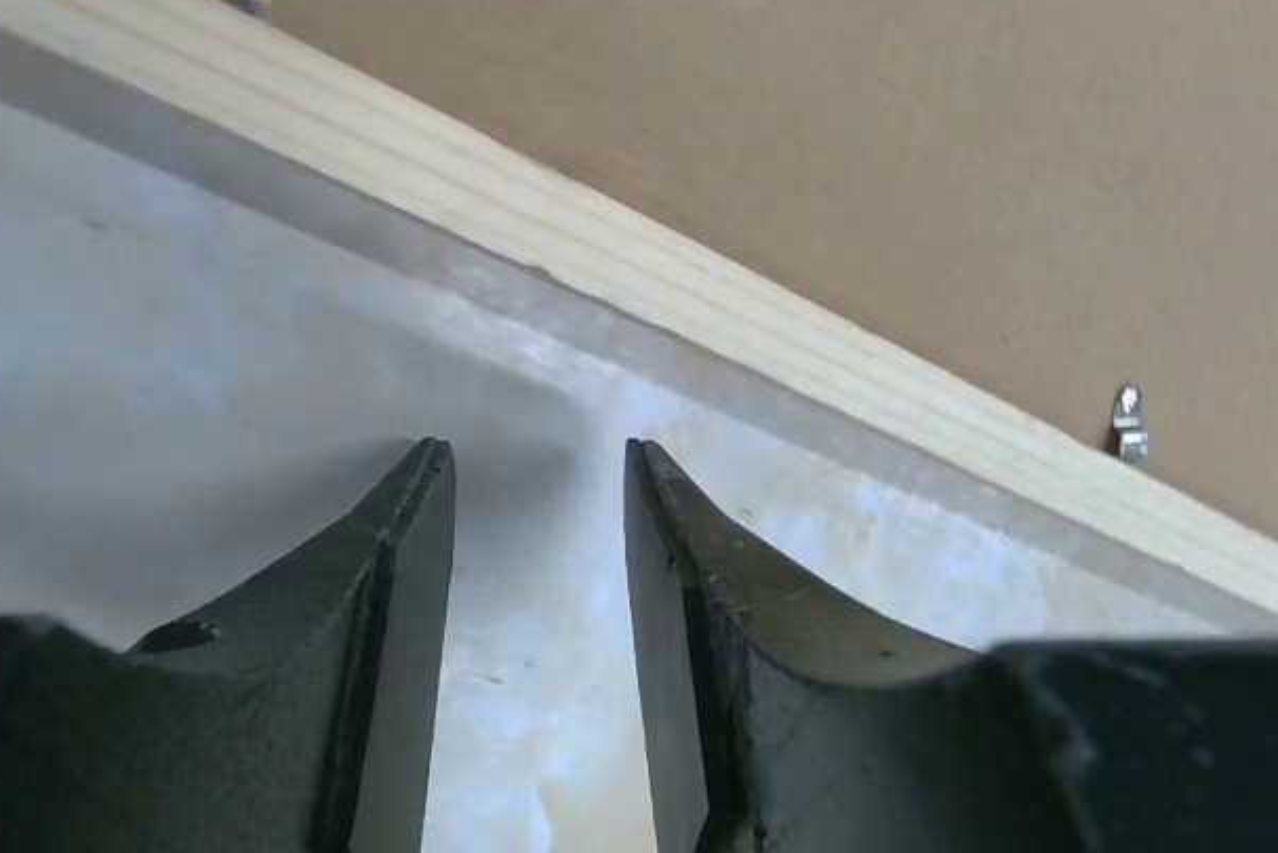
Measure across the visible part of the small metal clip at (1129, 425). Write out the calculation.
Actual size ~ 1.8 cm
Opposite edges: (1129, 384), (1129, 464)
Size in the image = 464 - 384 = 80 px
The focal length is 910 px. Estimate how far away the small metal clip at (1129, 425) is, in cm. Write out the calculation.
Distance from the camera = focal length * actual size / size in the image = 910 * 1.8 / 80 = 20.5 cm
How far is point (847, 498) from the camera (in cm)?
18.5
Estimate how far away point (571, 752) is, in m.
0.174
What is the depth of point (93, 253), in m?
0.130
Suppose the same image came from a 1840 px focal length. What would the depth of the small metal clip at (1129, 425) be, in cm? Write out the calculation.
Distance from the camera = focal length * actual size / size in the image = 1840 * 1.8 / 80 = 41.4 cm
